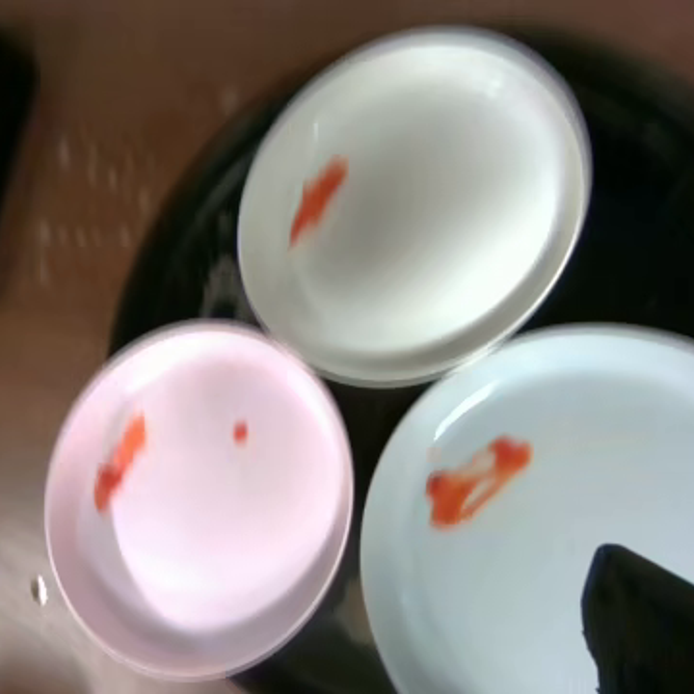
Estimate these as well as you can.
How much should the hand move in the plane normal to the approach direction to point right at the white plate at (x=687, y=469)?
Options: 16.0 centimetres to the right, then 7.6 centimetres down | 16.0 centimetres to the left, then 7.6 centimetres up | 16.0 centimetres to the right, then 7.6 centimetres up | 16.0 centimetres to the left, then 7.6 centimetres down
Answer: 16.0 centimetres to the right, then 7.6 centimetres down
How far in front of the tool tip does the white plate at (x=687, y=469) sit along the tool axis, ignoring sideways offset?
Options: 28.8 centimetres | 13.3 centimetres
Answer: 13.3 centimetres
